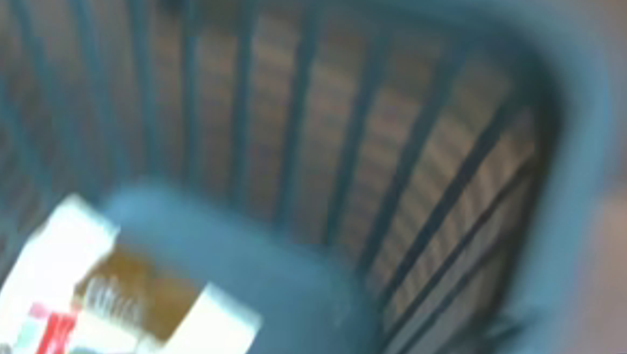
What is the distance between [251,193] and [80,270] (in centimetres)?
12.2

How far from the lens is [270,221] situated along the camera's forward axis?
48.3 cm

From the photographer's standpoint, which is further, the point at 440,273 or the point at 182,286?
the point at 182,286

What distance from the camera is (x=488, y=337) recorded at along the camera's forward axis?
229 mm

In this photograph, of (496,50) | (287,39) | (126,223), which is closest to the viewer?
(496,50)

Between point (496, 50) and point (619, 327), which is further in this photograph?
point (619, 327)

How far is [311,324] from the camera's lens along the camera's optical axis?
46.2 cm

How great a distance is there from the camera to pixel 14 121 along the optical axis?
37.2 cm

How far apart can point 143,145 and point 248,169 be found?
8.3 cm

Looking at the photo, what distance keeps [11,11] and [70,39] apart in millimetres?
47

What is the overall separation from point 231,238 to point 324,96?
0.544 ft

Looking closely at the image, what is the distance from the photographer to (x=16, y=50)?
34.7cm

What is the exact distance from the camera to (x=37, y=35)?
0.355 meters

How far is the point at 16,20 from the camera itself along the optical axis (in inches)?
13.16

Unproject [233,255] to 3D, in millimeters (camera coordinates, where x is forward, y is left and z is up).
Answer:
(480, 56, -54)

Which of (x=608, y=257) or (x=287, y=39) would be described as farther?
(x=608, y=257)

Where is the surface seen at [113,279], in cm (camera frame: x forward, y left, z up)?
(42.7, 12.6, -6.4)

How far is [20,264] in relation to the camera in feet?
1.384

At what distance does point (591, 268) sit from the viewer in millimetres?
541

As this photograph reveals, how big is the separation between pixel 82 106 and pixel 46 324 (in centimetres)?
13.5

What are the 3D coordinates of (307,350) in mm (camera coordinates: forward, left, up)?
(454, 6, -110)

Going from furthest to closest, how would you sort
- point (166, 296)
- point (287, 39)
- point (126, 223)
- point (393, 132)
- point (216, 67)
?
point (126, 223) > point (166, 296) > point (216, 67) > point (393, 132) > point (287, 39)

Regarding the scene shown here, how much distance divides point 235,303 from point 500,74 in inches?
9.60
